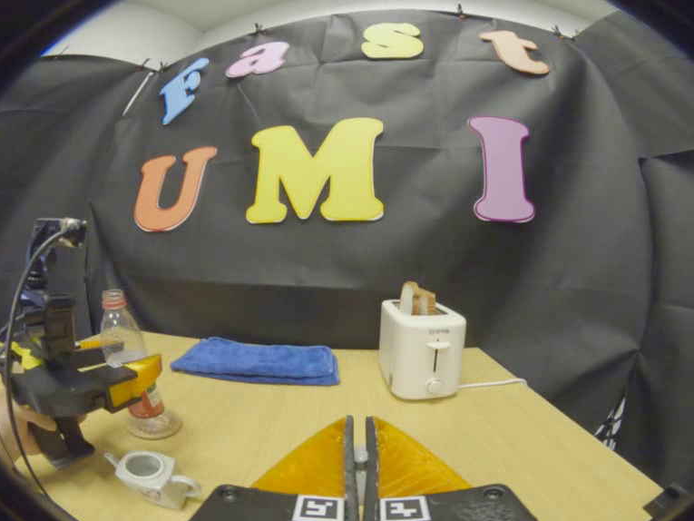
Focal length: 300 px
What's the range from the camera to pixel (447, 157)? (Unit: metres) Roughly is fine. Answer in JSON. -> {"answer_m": 0.63}
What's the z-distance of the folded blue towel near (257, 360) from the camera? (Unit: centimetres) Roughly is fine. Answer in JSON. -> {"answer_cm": 58}
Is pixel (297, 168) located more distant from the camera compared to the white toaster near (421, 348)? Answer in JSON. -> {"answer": true}
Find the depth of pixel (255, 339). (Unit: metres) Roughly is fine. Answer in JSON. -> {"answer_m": 0.73}
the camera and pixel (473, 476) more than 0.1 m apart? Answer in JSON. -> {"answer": true}
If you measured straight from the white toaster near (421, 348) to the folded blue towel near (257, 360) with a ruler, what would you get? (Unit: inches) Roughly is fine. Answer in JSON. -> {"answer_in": 14}
